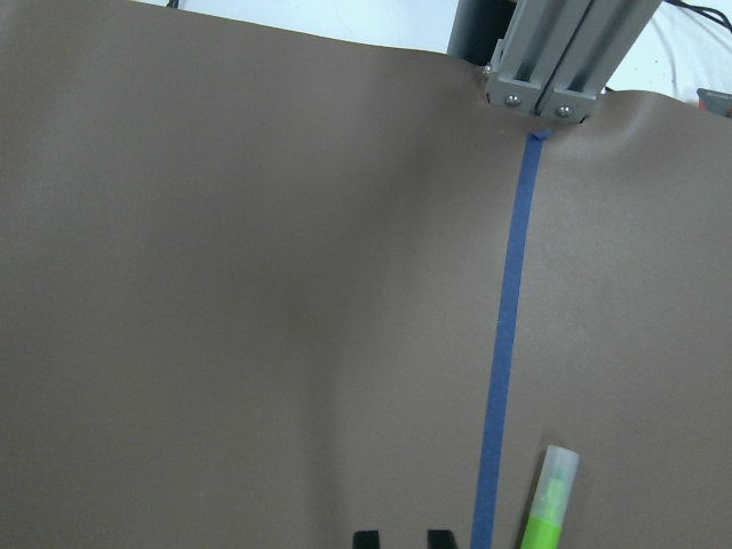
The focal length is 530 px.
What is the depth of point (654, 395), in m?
0.284
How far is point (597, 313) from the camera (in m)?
0.298
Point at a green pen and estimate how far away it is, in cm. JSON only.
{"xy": [542, 532], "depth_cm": 25.1}
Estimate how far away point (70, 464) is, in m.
0.260
